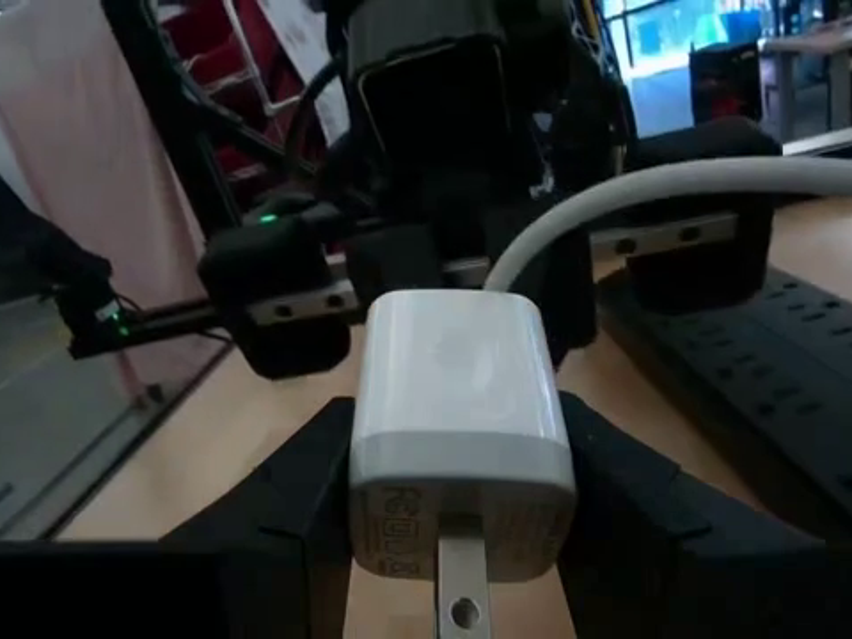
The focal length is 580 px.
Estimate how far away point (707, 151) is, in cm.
17.1
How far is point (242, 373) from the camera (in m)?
0.539
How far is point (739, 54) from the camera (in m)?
3.341
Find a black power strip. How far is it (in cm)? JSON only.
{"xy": [813, 387], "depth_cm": 23.5}
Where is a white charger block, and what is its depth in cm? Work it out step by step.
Position in the image: (462, 446)
Endpoints: (353, 431), (567, 439)
Apparent span = sqrt((567 - 353)^2 + (439 - 431)^2) = 214 px
Real span ≈ 3.1 cm
Depth = focal length * real span / apparent span = 580 * 3.1 / 214 = 8.4 cm
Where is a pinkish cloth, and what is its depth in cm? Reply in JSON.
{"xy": [68, 105], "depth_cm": 227.1}
